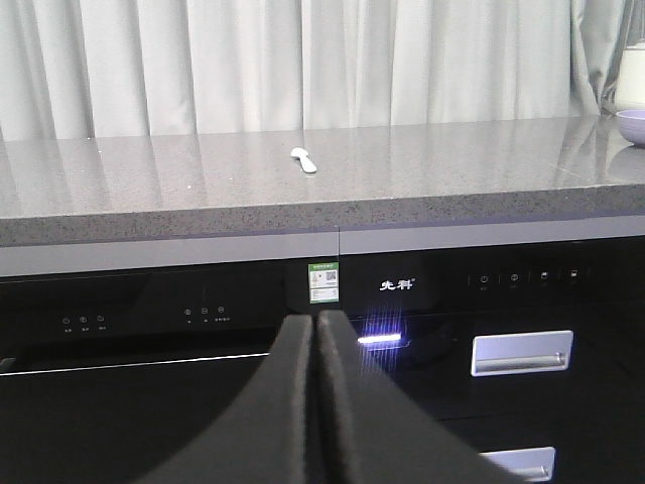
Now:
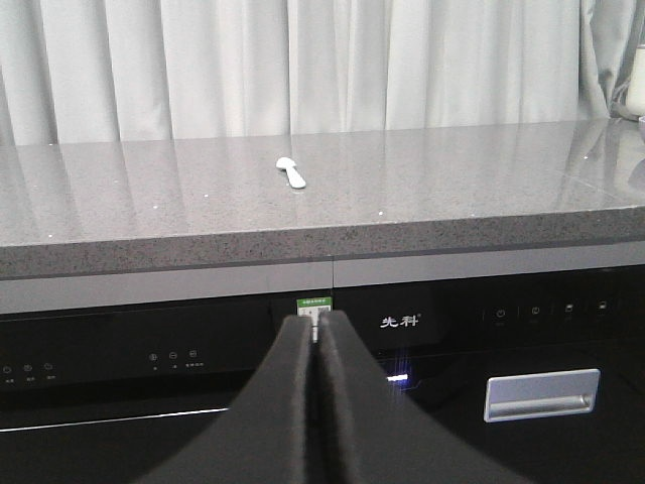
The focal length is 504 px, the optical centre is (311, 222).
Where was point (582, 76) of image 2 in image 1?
[573, 76]
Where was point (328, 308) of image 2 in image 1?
[334, 273]
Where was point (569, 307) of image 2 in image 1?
[545, 274]
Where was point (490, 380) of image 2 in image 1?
[475, 338]
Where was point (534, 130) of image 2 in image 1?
[527, 126]
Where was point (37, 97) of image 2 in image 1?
[77, 96]
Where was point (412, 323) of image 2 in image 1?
[407, 286]
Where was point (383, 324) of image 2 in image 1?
[382, 287]
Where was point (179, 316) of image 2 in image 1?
[210, 277]
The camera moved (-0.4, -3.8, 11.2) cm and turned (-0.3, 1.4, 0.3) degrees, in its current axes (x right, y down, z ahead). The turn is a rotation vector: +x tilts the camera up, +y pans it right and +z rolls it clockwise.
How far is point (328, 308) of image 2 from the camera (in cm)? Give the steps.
Match in image 1: (334, 273)
Lens distortion: small
With the camera's turn undone = (334, 273) rotated by (0.3, -1.4, -0.3) degrees = (322, 270)
Parallax in y = 270 − 308 = -38 px
Pixels from centre = 270 − 222 = 48 px
Depth = (focal length × move down − pixels from centre × move ahead) ÷ parallax = (504 × (-3.8) − 48 × 11.2) ÷ (-38) = (-1915.2 − 537.6) ÷ (-38) = -2452.8 ÷ (-38) = 64.5 cm
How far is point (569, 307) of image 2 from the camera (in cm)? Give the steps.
Match in image 1: (545, 274)
Lens distortion: small
With the camera's turn undone = (545, 274) rotated by (0.3, -1.4, -0.3) degrees = (530, 270)
Parallax in x = 530 − 569 = -39 px
Pixels from centre = 530 − 311 = 219 px
Depth = (focal length × move right − pixels from centre × move ahead) ÷ parallax = (504 × (-0.4) − 219 × 11.2) ÷ (-39) = (-201.6 − 2452.8) ÷ (-39) = -2654.4 ÷ (-39) = 68.1 cm
